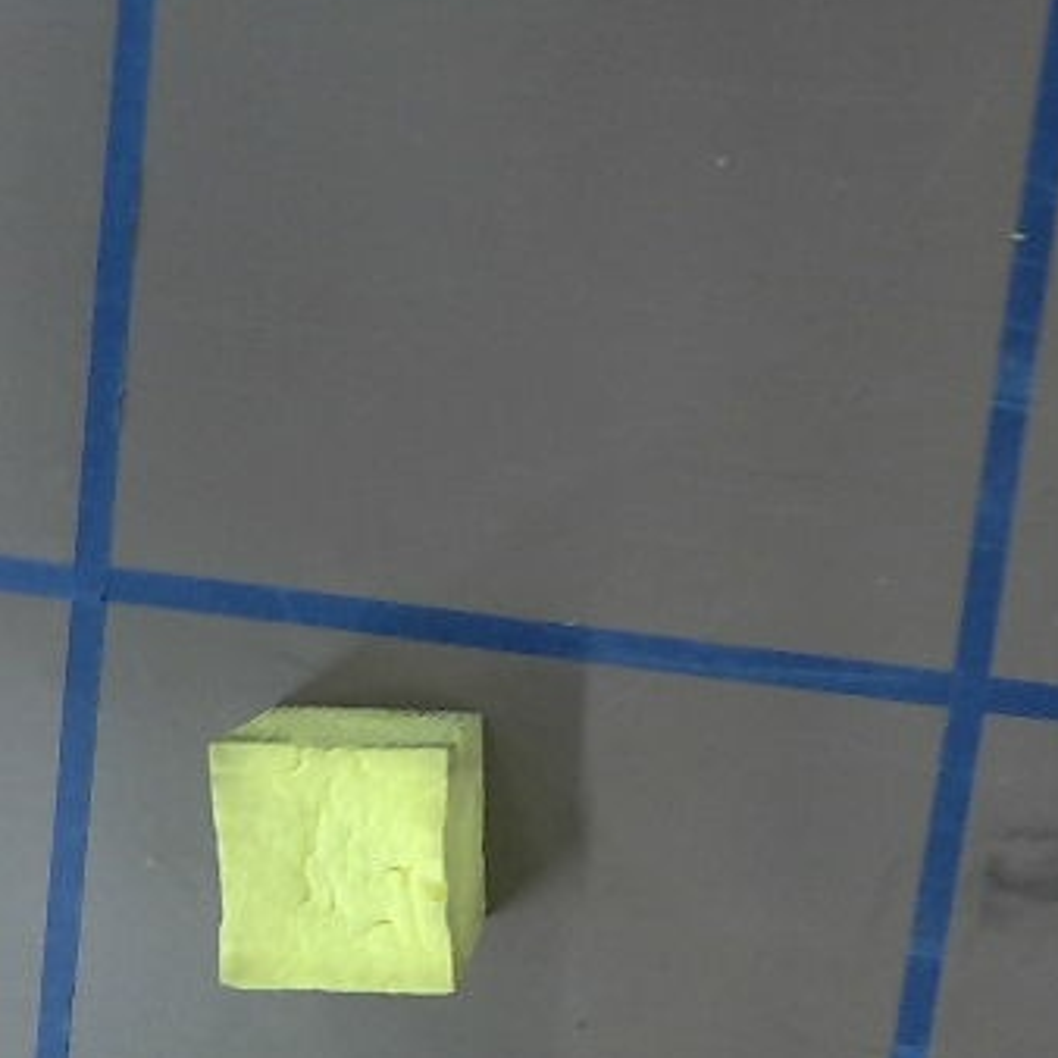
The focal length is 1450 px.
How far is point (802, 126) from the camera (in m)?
0.378
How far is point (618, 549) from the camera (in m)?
0.396
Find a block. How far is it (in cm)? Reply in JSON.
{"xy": [349, 809], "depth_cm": 35.1}
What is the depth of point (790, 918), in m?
0.407
